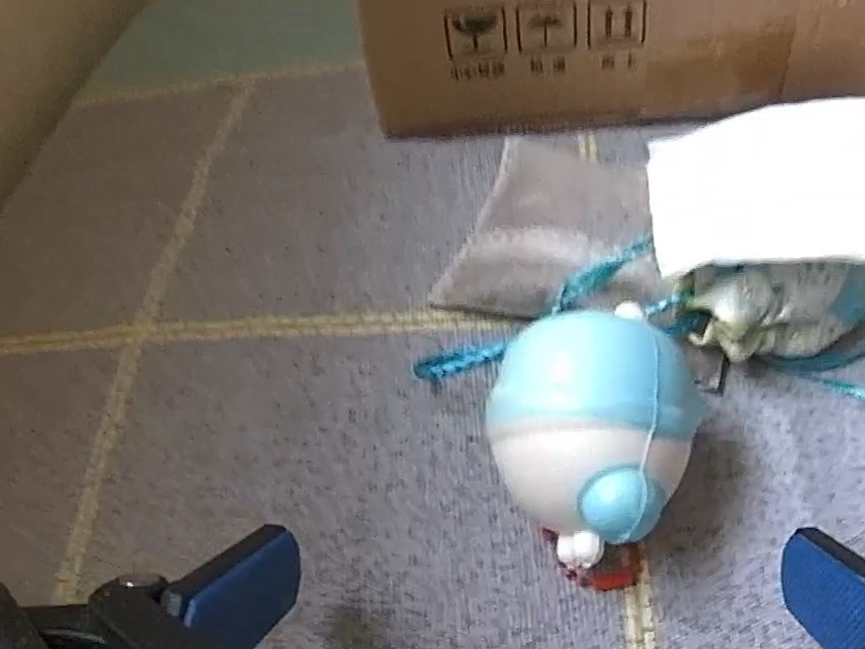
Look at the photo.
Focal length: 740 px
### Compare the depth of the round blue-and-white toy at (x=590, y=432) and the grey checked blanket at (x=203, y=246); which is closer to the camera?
the round blue-and-white toy

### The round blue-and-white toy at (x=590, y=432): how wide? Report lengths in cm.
4.8cm

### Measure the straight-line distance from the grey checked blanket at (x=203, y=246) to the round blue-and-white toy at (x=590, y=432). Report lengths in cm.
16.7cm

